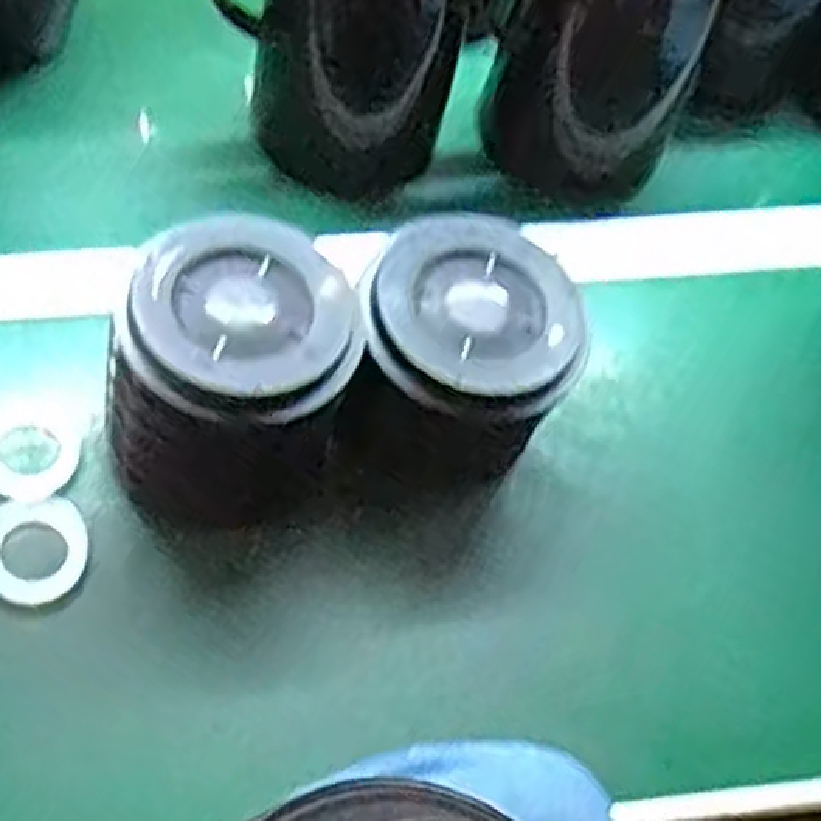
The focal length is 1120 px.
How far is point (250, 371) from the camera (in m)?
0.541
